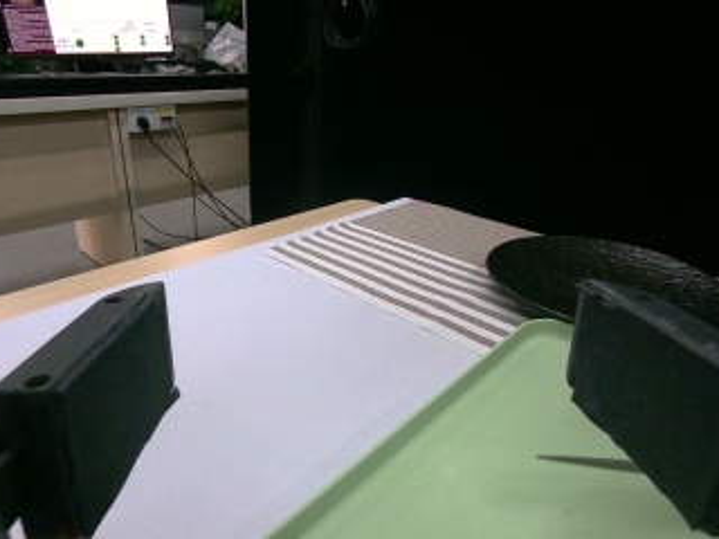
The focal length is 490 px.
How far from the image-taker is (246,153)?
6.388ft

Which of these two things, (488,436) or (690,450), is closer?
(690,450)

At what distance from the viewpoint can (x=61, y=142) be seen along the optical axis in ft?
4.533

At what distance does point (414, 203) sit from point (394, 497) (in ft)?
1.777

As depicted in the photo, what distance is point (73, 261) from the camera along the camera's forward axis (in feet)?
6.935

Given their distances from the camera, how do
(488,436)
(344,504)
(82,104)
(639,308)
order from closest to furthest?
(639,308)
(344,504)
(488,436)
(82,104)

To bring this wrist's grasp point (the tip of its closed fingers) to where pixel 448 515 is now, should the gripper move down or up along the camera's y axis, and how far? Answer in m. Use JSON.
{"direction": "down", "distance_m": 0.113}

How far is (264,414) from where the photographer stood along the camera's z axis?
30.4 cm

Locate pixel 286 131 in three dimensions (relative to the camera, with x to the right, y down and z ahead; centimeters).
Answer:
(-21.0, -39.6, 138.8)

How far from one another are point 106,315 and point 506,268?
45.0cm

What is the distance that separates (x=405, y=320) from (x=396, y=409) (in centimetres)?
11.5

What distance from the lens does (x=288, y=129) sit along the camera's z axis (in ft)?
4.540

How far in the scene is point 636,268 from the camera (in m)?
0.502

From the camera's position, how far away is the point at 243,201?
7.766 ft

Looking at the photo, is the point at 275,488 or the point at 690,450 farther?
the point at 275,488

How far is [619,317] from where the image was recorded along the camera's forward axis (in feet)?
0.303

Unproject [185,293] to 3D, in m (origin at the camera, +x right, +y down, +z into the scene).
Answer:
(-0.162, 0.022, 0.444)

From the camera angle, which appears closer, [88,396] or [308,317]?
[88,396]

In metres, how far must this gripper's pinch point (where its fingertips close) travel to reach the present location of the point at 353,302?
0.333

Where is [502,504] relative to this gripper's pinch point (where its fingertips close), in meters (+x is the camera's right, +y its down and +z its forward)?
(0.069, 0.111, 0.136)

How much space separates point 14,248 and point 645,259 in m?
2.566

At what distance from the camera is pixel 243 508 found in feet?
0.787

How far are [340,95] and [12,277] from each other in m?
1.634

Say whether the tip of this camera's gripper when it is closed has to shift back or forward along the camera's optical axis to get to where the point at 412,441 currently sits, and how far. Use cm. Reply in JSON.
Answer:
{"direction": "forward", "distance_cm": 16.9}

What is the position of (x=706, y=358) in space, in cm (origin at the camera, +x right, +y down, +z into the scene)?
(5.2, 1.3, 7.5)

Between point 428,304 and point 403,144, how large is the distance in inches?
29.26

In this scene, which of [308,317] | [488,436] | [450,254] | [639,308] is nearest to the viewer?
[639,308]
